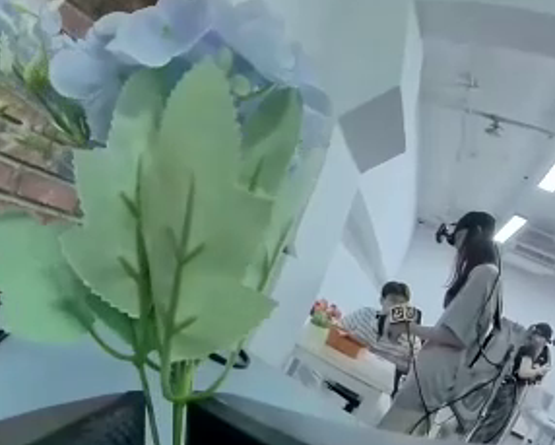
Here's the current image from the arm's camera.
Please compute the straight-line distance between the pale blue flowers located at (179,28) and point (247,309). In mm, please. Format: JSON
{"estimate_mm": 98}
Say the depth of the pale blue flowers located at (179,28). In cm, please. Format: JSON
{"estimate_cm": 8.6}
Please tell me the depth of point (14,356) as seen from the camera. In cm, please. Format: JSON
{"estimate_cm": 23.3}
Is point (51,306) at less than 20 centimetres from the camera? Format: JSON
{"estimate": true}
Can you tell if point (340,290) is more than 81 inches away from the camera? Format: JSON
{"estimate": true}
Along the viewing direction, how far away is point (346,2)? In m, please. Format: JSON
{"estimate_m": 0.990}
